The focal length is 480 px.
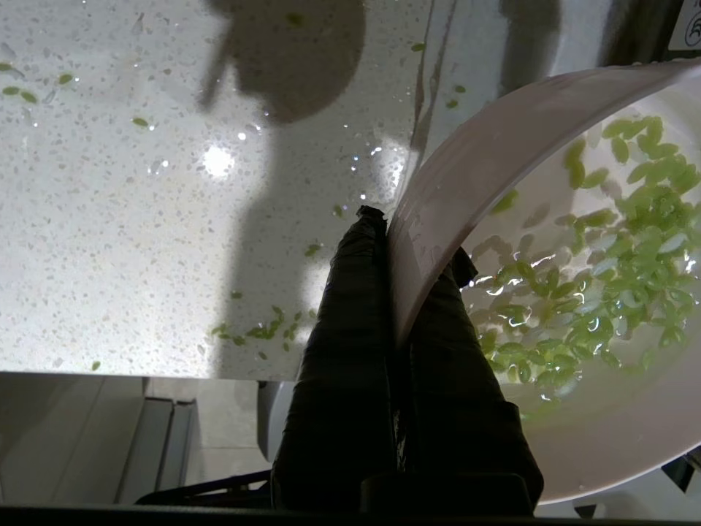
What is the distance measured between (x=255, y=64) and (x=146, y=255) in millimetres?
143

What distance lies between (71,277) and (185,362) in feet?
0.332

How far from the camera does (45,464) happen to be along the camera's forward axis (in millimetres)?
521

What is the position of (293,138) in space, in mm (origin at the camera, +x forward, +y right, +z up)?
(309, -37, 81)

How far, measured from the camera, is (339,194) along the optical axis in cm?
33.2

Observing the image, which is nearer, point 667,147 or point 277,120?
point 667,147

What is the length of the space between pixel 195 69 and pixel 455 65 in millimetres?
163

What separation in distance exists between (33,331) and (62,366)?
0.033 meters

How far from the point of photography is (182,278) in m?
0.330

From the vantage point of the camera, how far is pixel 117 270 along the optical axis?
31.6cm

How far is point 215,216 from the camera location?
12.48 inches

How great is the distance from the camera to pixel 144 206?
0.303m

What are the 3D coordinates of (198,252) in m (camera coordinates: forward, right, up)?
(0.325, -0.104, 0.008)

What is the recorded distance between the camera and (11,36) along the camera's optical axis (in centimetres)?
24.9

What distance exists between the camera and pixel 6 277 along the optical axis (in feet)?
0.980

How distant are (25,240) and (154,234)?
0.253 feet

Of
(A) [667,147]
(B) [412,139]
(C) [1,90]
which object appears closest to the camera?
(A) [667,147]

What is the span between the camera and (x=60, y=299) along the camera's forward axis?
31.4 cm

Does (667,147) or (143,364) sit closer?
(667,147)

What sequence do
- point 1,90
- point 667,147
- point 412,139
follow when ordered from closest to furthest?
point 667,147 → point 1,90 → point 412,139

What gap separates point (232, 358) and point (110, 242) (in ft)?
0.408

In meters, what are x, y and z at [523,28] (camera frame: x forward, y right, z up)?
(0.312, 0.113, 0.153)
